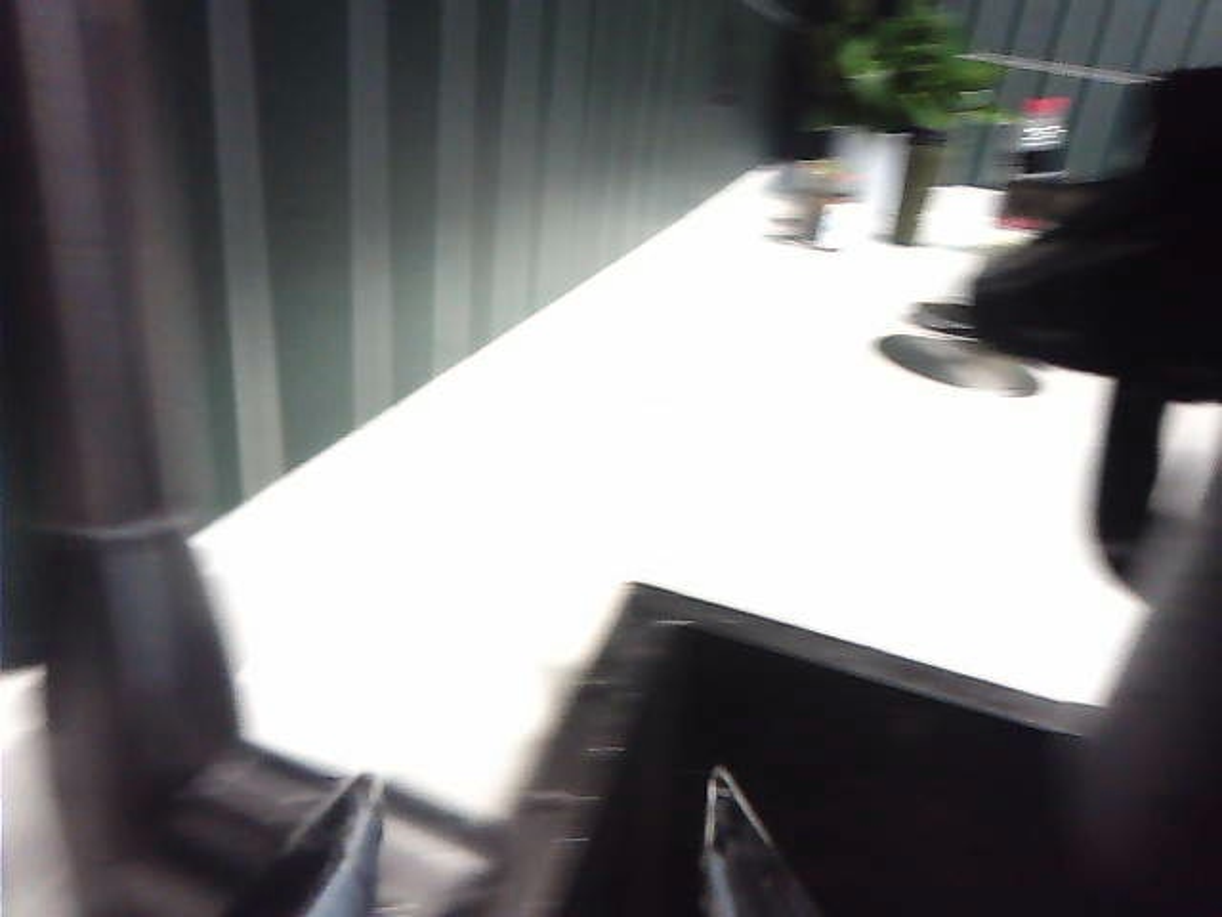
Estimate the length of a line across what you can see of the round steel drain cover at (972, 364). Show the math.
Physical size: about 14.3 cm
Edge pixels: (878, 349), (1032, 375)
Apparent size = sqrt((1032 - 878)^2 + (375 - 349)^2) = 156 px
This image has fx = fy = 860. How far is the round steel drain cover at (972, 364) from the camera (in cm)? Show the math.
Depth = focal length * physical size / apparent size = 860 * 14.3 / 156 = 78.8 cm
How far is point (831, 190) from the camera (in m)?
1.186
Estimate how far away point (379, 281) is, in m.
0.360
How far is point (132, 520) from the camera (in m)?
0.141
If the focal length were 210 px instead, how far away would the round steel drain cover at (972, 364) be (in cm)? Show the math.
Depth = focal length * physical size / apparent size = 210 * 14.3 / 156 = 19.2 cm
